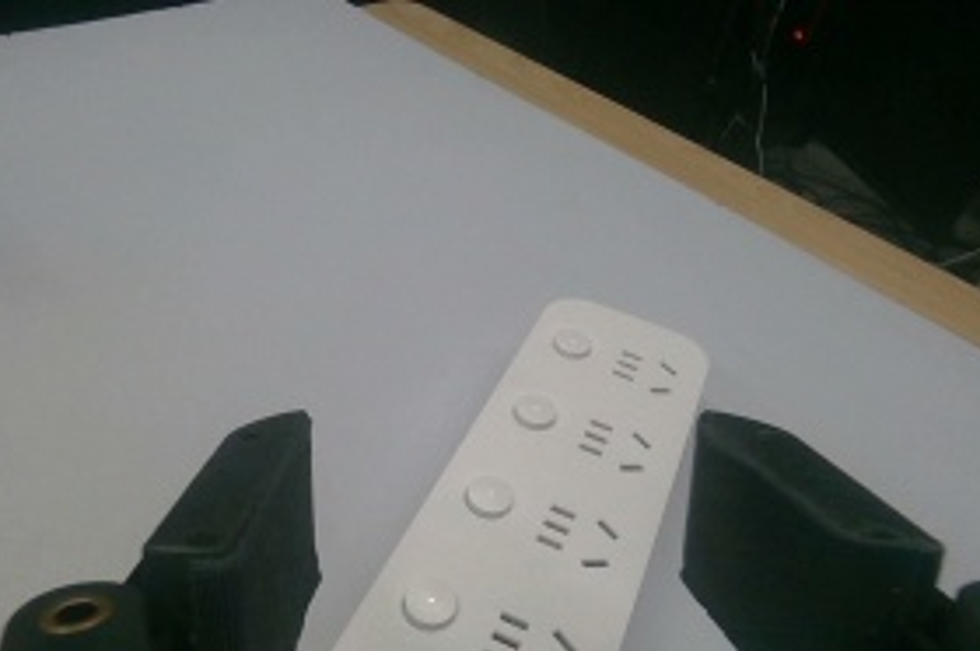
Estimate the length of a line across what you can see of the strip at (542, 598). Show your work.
Physical span ≈ 6.9 cm
Edge pixels: (393, 550), (629, 627)
Apparent span = √((629 - 393)² + (627 - 550)²) = 248 px
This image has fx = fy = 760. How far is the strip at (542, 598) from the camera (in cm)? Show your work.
Depth = focal length · physical span / apparent span = 760 · 6.9 / 248 = 21.1 cm
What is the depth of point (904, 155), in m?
1.717
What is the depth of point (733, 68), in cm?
194.1
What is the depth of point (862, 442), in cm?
32.1
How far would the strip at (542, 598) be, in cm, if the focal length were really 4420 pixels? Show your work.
Depth = focal length · physical span / apparent span = 4420 · 6.9 / 248 = 123.0 cm
